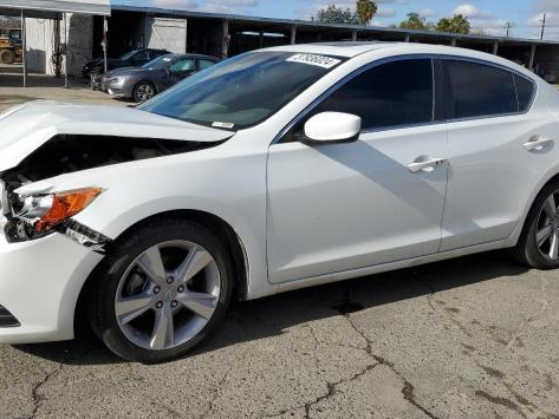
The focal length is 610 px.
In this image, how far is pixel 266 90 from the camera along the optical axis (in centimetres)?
360

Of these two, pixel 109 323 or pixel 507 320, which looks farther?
pixel 507 320

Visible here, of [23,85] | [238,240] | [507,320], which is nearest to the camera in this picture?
[238,240]

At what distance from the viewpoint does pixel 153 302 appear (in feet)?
9.66

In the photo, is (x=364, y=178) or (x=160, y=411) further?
(x=364, y=178)

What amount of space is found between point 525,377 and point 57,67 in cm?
2996

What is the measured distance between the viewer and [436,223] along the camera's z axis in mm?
3858

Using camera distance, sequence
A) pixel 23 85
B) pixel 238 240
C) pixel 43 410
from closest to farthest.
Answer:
pixel 43 410 < pixel 238 240 < pixel 23 85

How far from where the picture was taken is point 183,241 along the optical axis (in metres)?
2.93

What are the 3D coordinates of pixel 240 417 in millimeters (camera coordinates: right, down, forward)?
(-171, 904, 2663)

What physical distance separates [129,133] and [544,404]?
7.73 feet

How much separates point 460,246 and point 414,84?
3.62 ft

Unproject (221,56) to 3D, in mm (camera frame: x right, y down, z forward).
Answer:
(-3201, -8486, 33350)

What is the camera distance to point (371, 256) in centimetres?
364

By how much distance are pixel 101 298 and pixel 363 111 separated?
1.82 metres

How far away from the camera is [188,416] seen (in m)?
2.64

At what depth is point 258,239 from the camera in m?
3.16

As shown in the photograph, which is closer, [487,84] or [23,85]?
[487,84]

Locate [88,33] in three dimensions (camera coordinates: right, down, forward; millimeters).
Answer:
(-9473, -8715, 29581)

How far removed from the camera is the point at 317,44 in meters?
4.15

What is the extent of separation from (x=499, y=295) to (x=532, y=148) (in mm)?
1036

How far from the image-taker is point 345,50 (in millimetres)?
3778

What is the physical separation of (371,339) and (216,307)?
93 cm
